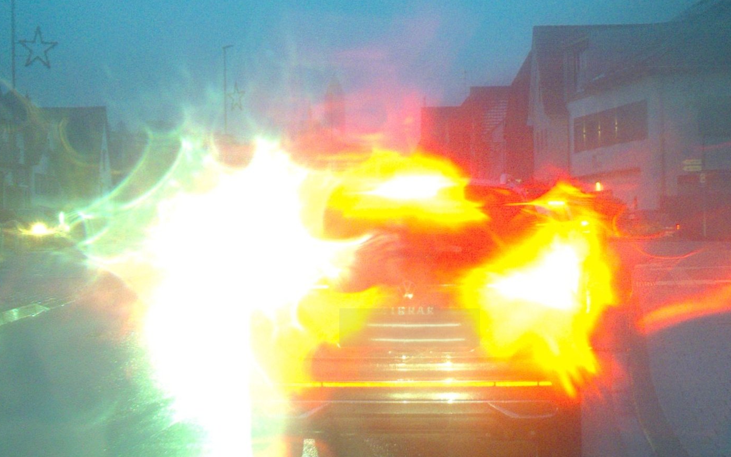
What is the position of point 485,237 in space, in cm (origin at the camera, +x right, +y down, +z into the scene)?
(60, 4, 904)

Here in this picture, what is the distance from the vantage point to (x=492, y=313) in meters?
9.04

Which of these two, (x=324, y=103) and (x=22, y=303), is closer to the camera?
(x=324, y=103)

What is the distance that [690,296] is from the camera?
24556 mm

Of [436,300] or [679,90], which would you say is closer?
[436,300]

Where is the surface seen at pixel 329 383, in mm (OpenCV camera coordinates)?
(-182, 772, 9051)

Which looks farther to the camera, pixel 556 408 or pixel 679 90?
pixel 679 90

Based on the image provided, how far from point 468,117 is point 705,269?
2529 cm

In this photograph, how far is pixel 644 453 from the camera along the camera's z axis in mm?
10722

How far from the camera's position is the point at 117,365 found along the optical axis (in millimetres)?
16913

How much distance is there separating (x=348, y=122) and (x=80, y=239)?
53.5m

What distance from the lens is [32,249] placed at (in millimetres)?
51634

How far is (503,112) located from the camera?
918 centimetres

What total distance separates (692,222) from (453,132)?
6158 cm

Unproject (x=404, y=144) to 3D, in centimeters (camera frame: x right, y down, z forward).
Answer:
(19, -42, 910)

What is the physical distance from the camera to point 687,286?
90.4ft

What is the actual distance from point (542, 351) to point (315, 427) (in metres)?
1.20

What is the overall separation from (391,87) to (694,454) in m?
3.25

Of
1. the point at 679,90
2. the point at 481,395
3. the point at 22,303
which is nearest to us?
the point at 481,395

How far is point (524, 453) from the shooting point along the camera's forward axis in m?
8.99

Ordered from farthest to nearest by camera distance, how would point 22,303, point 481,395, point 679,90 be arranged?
point 679,90
point 22,303
point 481,395

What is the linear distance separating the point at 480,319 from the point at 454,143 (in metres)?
0.89

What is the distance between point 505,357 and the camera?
899 centimetres
